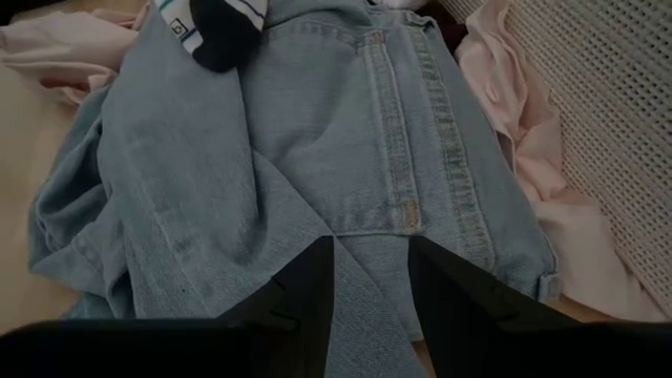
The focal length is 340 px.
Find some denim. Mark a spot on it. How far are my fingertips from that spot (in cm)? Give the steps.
Where the fingertips would meet: at (370, 248), depth ~ 10.9 cm
Denim: at (330, 141), depth ~ 18.5 cm
Forward = object depth - fingertip depth = 18.5 - 10.9 = 7.6 cm
Right of the fingertips ~ -1.5 cm
Down from the fingertips ~ -4.5 cm
Straight-line distance = sqrt(forward**2 + right**2 + down**2) = sqrt(7.6**2 + (-1.5)**2 + (-4.5)**2) = 9.0 cm
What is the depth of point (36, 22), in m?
0.294
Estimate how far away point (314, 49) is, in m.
0.207
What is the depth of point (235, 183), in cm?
17.8
